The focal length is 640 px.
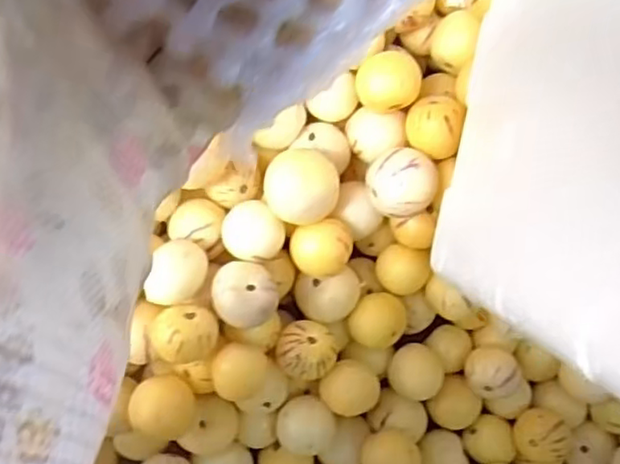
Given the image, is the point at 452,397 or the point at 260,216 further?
the point at 452,397

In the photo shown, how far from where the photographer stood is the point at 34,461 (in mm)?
61

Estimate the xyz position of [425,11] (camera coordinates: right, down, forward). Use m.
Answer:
(0.091, -0.172, 0.502)

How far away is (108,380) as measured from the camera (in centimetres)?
7.8

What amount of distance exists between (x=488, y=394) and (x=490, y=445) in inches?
2.06

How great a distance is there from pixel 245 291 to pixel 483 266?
0.598 feet

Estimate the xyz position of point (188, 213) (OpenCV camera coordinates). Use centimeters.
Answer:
(-9.3, -1.4, 49.3)

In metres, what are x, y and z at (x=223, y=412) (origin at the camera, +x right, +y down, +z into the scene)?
(-0.070, 0.145, 0.517)

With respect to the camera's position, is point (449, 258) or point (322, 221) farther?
point (322, 221)

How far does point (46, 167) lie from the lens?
7.4 cm

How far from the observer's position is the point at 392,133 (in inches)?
19.81

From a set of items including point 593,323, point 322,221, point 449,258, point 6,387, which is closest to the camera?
point 6,387

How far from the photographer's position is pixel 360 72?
0.482 meters

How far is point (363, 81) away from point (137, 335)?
25.2cm

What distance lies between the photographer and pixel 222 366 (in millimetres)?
472

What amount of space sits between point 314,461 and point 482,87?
0.336m

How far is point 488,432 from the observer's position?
565 millimetres

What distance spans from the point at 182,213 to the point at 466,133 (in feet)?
0.717

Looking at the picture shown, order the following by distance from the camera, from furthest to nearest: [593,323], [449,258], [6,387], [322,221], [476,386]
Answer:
[476,386]
[322,221]
[449,258]
[593,323]
[6,387]

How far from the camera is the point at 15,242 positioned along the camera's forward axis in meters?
0.066

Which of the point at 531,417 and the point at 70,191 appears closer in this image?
the point at 70,191

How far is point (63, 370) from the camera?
67 mm

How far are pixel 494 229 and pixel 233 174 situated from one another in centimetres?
22.1
